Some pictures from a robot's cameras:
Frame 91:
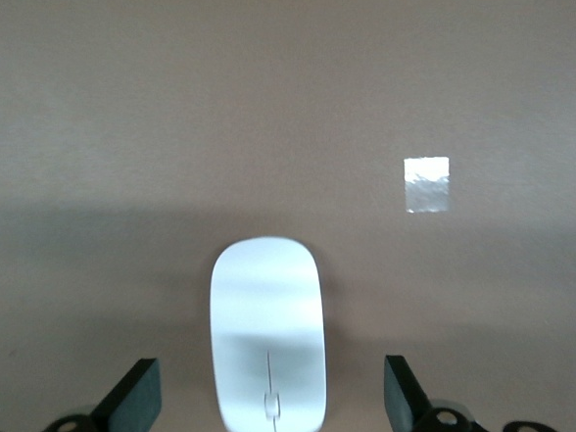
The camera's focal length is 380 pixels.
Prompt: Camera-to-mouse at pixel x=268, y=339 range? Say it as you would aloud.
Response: twenty centimetres

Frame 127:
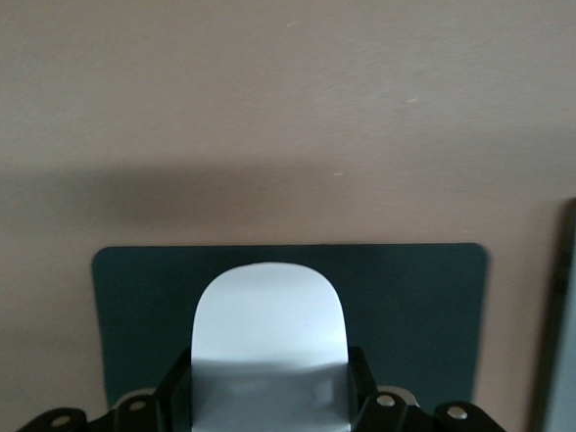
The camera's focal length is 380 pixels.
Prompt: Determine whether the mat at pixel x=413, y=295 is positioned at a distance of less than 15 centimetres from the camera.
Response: nope

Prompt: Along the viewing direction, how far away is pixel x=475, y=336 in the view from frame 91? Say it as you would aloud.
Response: twenty-one centimetres

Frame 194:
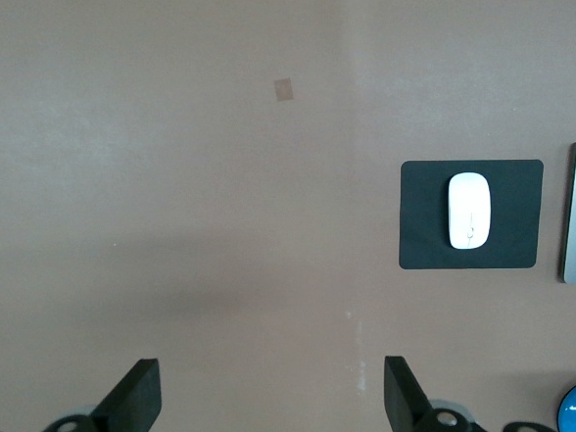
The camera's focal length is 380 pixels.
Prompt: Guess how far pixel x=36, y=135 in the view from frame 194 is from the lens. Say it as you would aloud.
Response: fifty-seven centimetres

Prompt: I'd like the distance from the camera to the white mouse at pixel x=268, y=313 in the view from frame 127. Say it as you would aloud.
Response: fifteen centimetres

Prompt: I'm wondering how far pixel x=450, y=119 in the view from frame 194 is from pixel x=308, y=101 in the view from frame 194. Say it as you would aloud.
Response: twenty-one centimetres

